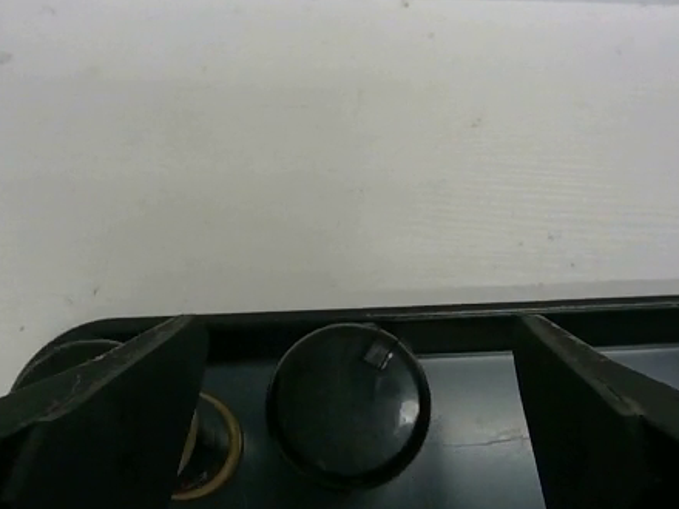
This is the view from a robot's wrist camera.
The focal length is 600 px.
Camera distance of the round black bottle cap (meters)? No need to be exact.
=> 0.15 m
